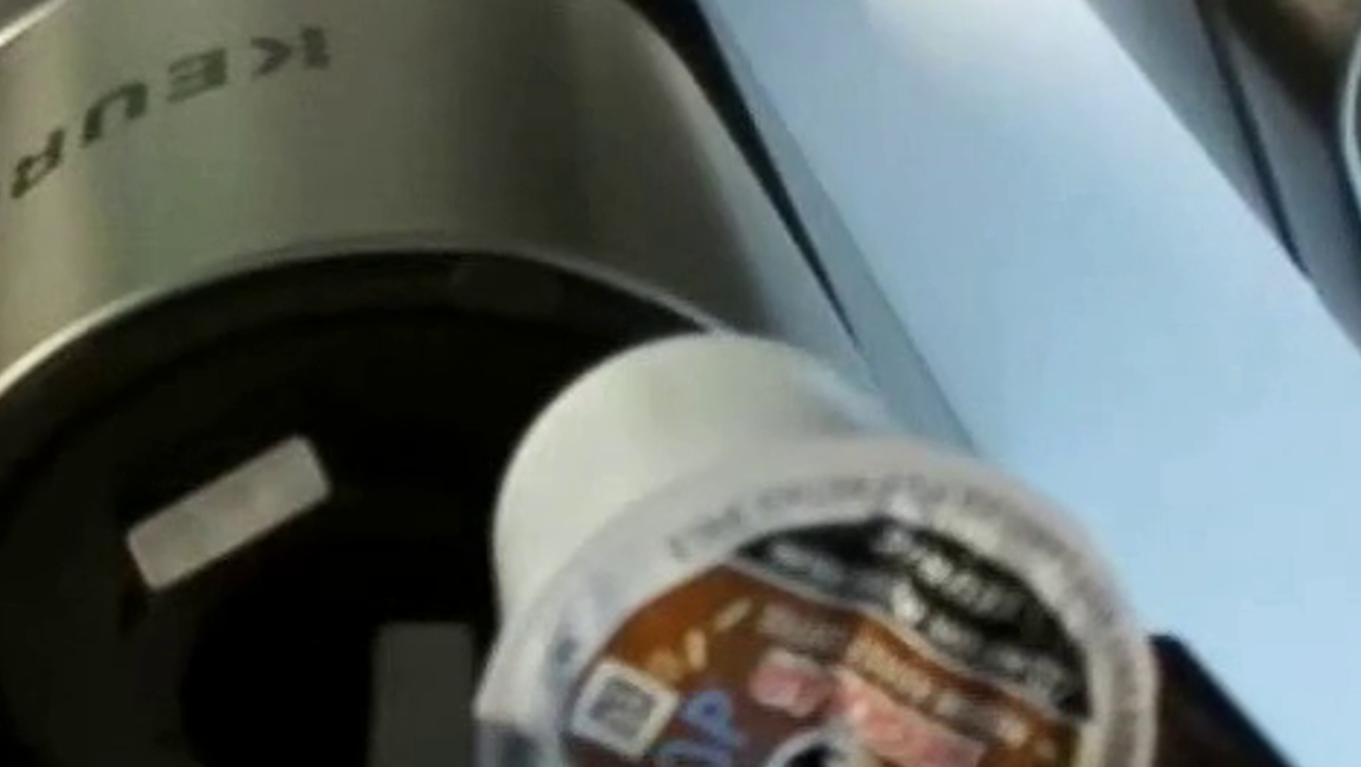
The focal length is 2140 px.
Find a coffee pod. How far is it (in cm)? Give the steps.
Position in the image: (814, 713)
Edges: (486, 682), (1150, 747)
Span in the image = √((1150 - 486)² + (747 - 682)²) = 667 px
Actual span ≈ 4.7 cm
Distance from the camera = focal length · actual span / span in the image = 2140 · 4.7 / 667 = 15.1 cm
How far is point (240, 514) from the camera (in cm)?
23.2
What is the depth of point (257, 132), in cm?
23.3
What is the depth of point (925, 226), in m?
0.561
